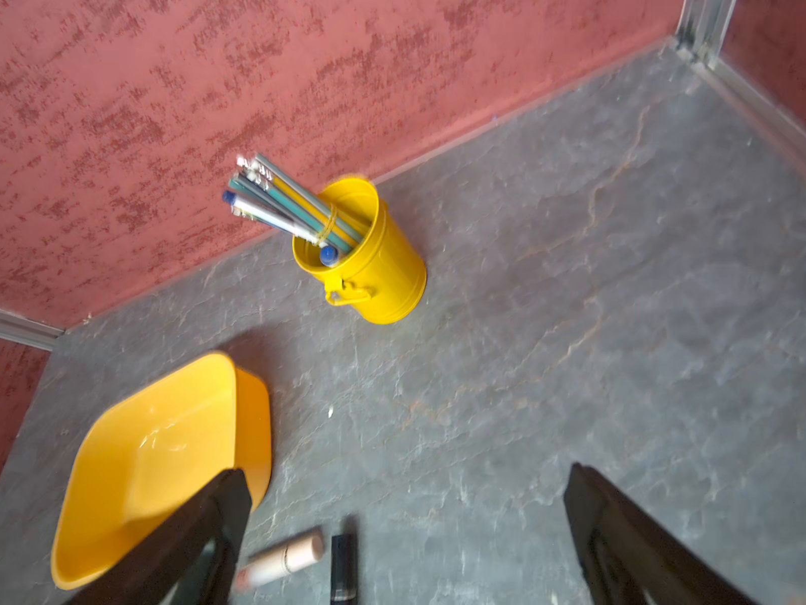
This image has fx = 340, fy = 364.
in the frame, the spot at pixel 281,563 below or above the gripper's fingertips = below
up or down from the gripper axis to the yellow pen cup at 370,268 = down
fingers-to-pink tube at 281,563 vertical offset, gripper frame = down: 9 inches
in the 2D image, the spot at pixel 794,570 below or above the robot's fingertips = below
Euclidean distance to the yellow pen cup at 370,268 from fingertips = 9 inches
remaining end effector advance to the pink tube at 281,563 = 4 inches
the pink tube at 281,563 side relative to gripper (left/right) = left
